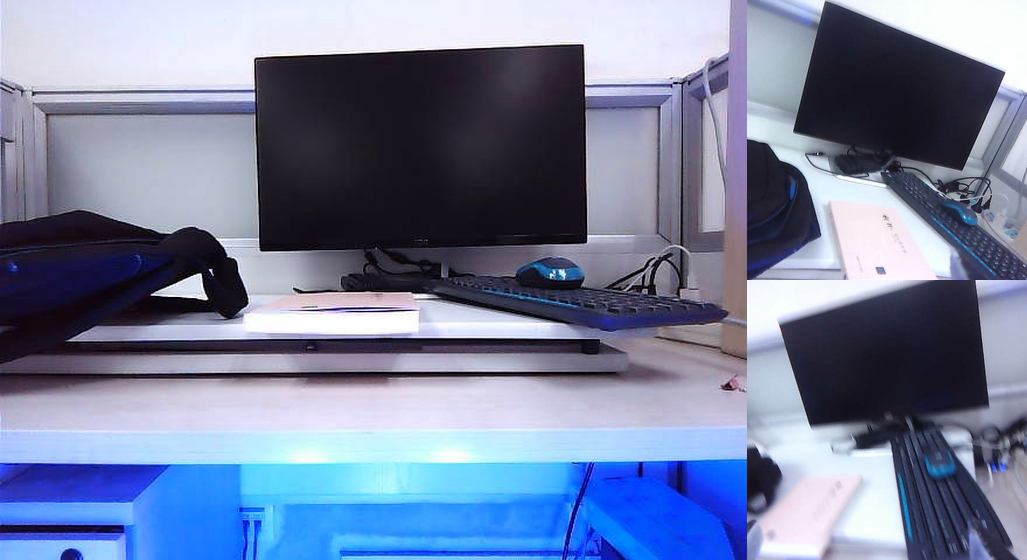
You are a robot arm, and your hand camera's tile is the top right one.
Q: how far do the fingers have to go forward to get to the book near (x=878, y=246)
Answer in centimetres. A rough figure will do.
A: about 29 cm
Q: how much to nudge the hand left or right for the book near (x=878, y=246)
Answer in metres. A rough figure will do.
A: 0.02 m to the right
